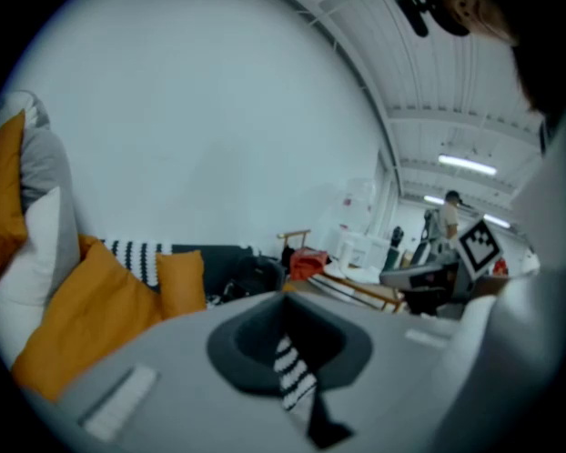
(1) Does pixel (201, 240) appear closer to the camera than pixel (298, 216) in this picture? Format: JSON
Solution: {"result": true}
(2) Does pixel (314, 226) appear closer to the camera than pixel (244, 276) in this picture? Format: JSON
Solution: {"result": false}
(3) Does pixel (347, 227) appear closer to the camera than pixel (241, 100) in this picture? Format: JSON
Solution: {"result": false}
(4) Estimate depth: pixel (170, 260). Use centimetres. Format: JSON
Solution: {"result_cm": 43.0}
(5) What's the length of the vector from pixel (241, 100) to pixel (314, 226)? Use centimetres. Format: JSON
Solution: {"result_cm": 102.1}
